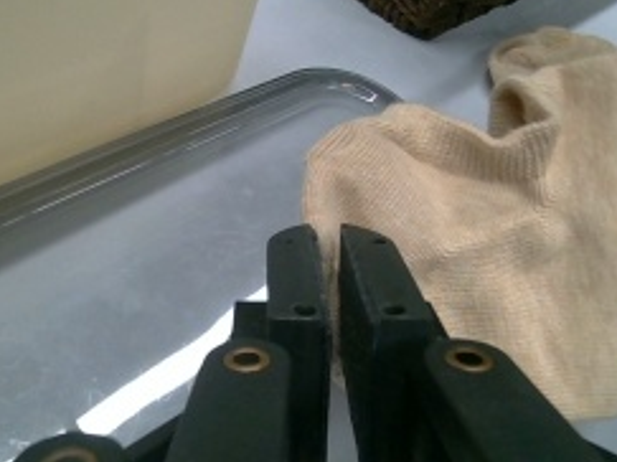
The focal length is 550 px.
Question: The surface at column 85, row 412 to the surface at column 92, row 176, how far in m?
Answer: 0.072

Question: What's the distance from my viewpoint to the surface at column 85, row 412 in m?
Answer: 0.123

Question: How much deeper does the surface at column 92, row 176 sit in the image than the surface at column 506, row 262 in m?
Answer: 0.043

